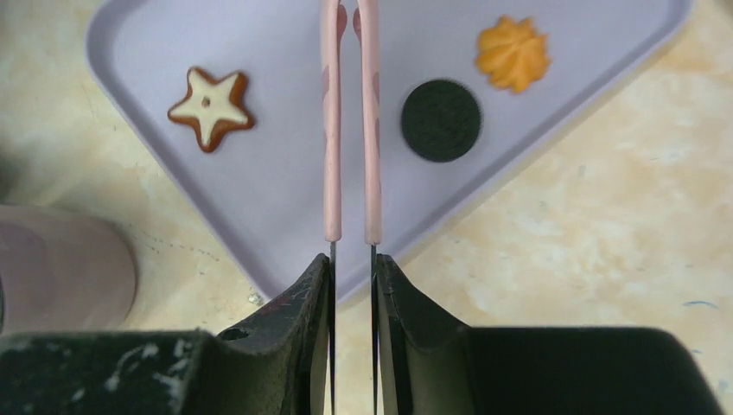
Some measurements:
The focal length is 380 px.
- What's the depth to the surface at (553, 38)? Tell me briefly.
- 0.221 m from the camera.
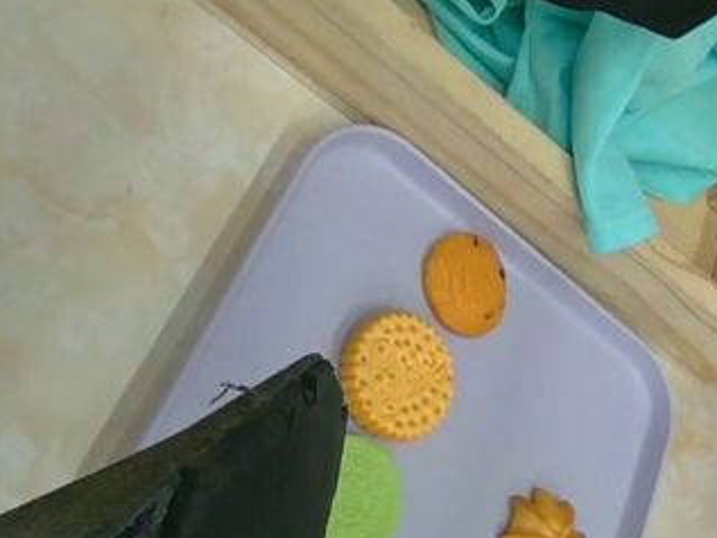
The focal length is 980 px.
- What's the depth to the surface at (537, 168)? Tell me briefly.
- 0.377 m from the camera.
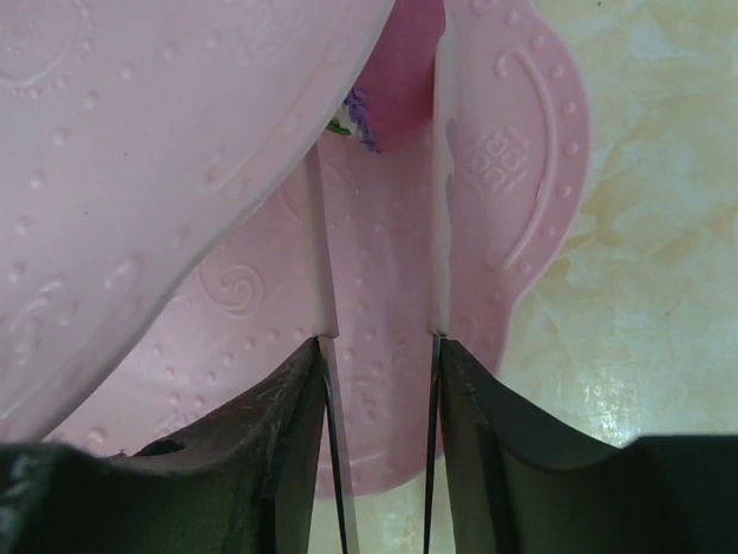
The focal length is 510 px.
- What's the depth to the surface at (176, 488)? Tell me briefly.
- 0.045 m from the camera.
